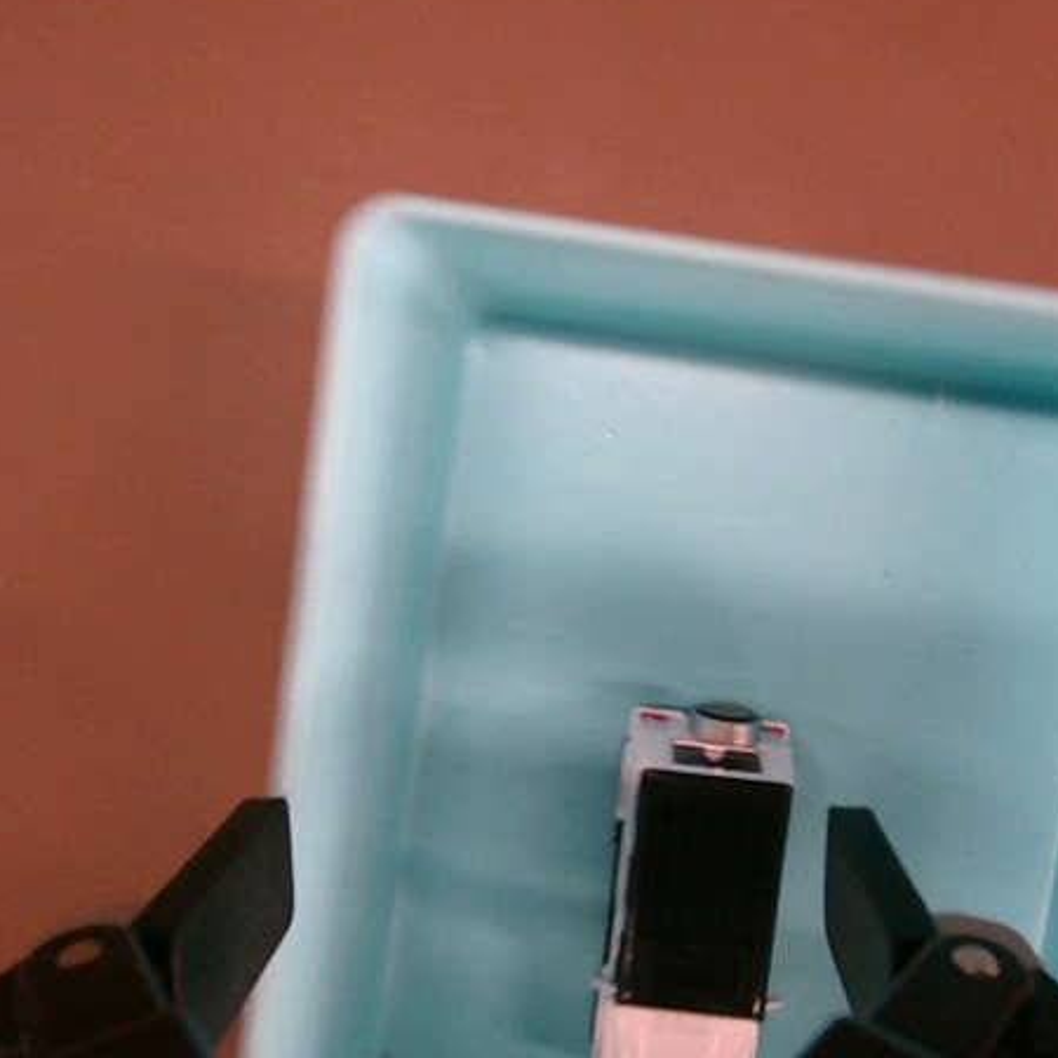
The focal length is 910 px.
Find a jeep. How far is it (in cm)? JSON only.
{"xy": [706, 885], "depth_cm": 25.5}
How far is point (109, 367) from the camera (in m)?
0.30
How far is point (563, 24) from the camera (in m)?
0.29
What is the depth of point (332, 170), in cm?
29.7
